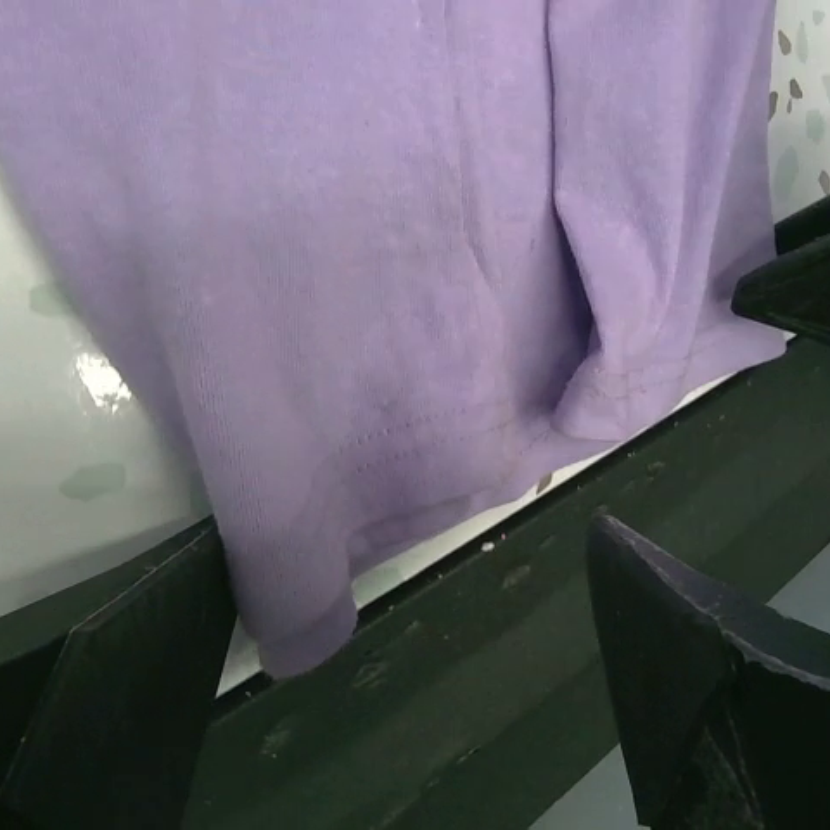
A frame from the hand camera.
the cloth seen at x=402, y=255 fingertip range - 6.4 centimetres.
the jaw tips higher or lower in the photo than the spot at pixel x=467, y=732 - Higher.
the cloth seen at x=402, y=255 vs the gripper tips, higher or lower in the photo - Higher.
